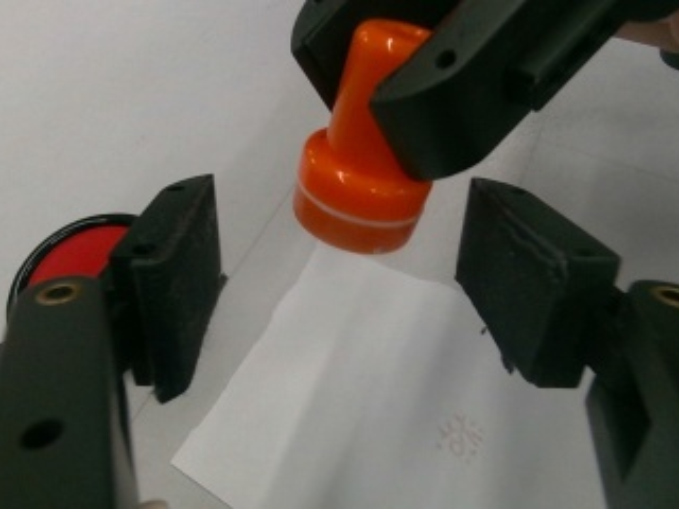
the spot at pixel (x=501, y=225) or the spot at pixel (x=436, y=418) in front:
spot at pixel (x=501, y=225)
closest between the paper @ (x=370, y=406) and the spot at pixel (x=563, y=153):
paper @ (x=370, y=406)
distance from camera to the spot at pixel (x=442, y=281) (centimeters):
18.8
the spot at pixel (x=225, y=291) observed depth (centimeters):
18.6
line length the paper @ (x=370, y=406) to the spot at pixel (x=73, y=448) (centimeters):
12.5
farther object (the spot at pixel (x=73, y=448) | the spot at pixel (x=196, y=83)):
spot at pixel (x=196, y=83)
